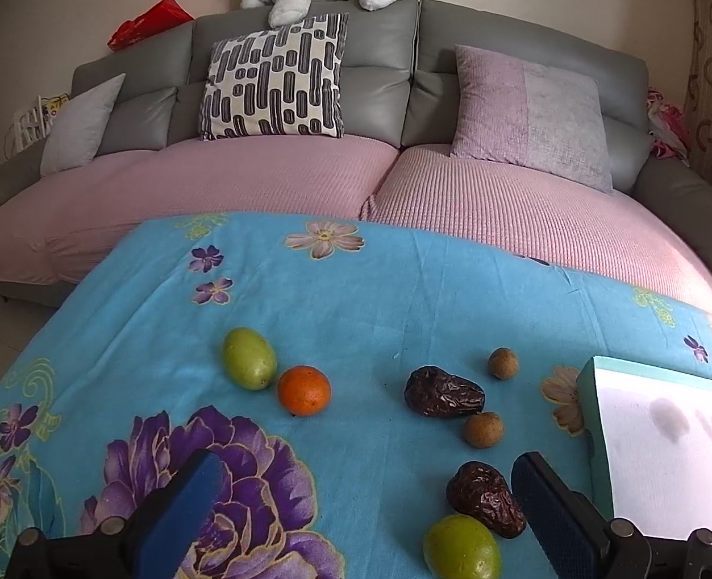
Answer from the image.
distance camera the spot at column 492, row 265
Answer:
0.363 m
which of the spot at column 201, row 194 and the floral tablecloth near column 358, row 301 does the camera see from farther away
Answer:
The spot at column 201, row 194
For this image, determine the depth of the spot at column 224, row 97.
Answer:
0.746 m
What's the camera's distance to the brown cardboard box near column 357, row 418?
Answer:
I can't answer that: there isn't a brown cardboard box in the photo.
